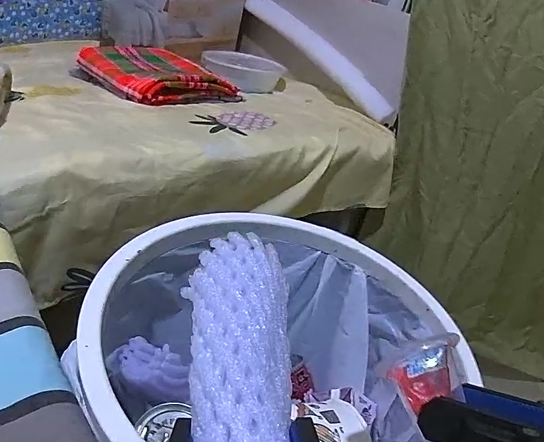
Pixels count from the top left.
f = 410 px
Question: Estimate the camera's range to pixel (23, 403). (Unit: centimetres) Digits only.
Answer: 14.1

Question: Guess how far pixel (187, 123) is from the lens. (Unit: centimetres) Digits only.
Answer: 70.2

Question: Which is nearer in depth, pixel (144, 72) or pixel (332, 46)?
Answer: pixel (144, 72)

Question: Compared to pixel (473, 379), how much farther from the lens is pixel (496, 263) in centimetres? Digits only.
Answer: 68.8

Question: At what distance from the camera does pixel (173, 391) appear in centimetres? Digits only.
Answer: 20.9

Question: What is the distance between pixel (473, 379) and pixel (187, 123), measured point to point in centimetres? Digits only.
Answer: 61.4

